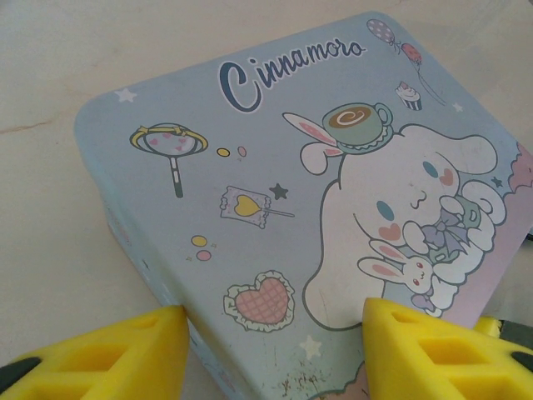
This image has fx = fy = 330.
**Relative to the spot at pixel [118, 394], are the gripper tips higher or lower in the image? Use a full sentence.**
The gripper tips are higher in the image.

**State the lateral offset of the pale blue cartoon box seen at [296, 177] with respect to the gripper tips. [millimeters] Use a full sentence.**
The arm's lateral step to align the jaws with the pale blue cartoon box is 8 mm to the right.

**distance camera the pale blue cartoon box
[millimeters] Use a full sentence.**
The estimated depth of the pale blue cartoon box from the camera is 107 mm.

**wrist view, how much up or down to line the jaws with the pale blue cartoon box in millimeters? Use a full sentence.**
To line the gripper up with the pale blue cartoon box in its own frame, it must move 32 mm up.

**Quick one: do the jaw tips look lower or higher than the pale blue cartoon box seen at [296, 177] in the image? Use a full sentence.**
In the image, the jaw tips appear lower than the pale blue cartoon box seen at [296, 177].

